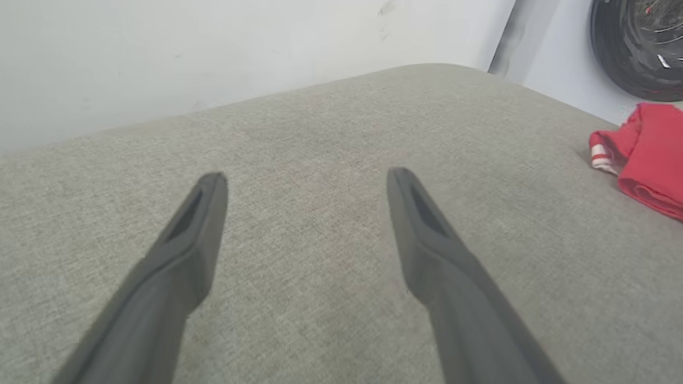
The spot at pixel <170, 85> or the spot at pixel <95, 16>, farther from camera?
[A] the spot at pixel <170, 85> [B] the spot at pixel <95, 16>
A
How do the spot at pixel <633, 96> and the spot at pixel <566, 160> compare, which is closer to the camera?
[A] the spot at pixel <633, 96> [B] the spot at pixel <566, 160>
B
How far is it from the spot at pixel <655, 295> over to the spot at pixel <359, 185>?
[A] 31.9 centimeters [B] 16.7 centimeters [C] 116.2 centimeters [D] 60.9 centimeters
B
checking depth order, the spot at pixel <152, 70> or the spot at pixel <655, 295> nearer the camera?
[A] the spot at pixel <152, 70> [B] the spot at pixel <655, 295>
B
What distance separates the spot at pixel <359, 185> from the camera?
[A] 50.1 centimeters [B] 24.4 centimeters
B
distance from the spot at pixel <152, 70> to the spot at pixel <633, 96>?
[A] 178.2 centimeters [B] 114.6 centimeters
B
